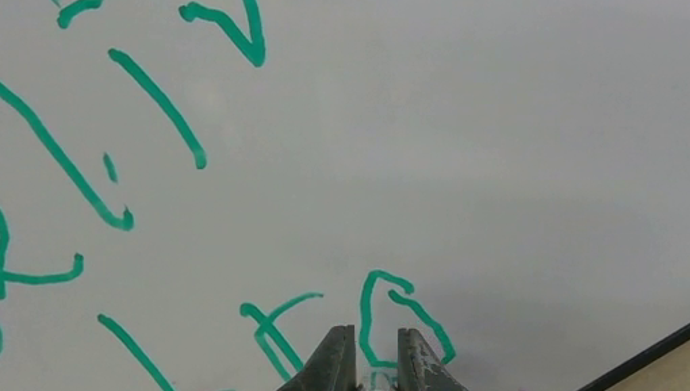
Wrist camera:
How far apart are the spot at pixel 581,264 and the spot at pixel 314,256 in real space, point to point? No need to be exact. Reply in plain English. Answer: The distance separating the spot at pixel 581,264 and the spot at pixel 314,256 is roughly 0.07m.
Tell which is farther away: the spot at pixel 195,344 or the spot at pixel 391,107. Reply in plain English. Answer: Of the spot at pixel 195,344 and the spot at pixel 391,107, the one sitting further away is the spot at pixel 195,344.
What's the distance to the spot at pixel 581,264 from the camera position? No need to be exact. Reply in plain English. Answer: In camera coordinates, the spot at pixel 581,264 has a depth of 0.16m.
